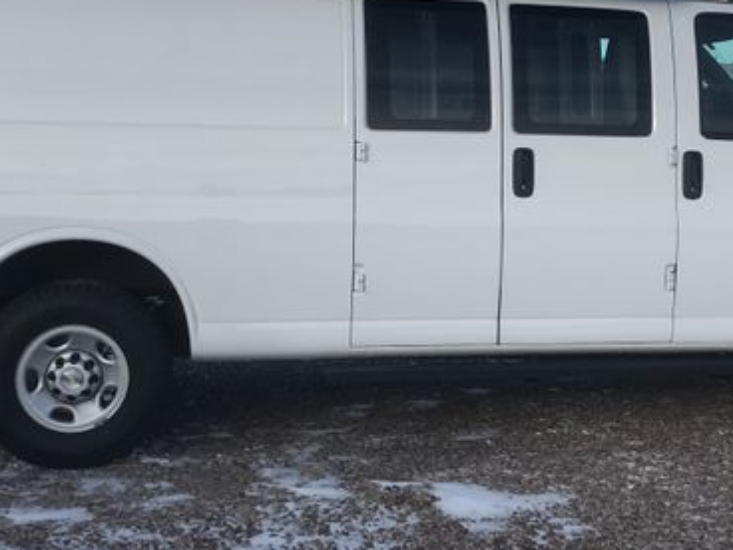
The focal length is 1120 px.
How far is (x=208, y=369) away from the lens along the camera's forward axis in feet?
23.0

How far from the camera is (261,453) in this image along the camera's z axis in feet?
17.3

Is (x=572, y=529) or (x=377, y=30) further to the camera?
(x=377, y=30)

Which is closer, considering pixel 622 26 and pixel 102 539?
pixel 102 539

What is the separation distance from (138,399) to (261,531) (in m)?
1.00

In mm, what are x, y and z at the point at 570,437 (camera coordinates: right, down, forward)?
(989, 780, 5411)

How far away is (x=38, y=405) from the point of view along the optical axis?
503 centimetres

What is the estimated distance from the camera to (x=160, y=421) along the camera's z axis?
542 centimetres

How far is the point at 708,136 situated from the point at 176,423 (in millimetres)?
2974

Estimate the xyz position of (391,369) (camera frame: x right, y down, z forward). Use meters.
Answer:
(0.12, 0.43, 5.22)

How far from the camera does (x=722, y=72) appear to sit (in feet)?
17.0

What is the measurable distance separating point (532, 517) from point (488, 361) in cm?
106

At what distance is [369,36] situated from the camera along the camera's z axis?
16.3 ft

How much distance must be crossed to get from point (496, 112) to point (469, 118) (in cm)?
13

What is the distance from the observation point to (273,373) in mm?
6737

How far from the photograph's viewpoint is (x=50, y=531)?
4.39 m

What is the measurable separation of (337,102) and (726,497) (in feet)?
7.65

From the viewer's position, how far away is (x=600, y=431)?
5.50 meters

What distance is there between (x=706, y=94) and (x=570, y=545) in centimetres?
227

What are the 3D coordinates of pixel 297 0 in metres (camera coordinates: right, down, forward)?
(-0.30, -1.21, 4.94)
